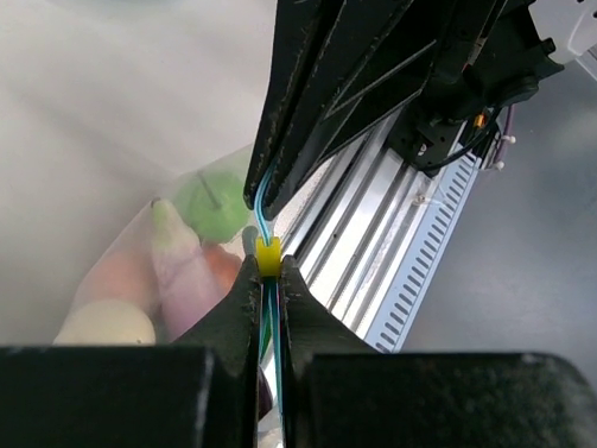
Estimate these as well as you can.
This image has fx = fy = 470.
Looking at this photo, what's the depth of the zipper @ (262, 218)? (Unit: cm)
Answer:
Close to 15.6cm.
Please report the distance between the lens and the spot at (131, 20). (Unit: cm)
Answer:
The spot at (131, 20) sits about 41.3cm away.
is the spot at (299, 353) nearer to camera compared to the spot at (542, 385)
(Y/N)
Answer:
N
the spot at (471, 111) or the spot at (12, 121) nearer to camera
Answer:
The spot at (12, 121), I think.
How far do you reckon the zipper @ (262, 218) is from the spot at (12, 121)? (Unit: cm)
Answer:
About 29.9cm apart.
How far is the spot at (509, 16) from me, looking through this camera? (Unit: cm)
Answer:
Roughly 41.3cm.
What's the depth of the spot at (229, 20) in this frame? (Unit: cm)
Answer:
Depth: 45.9cm.
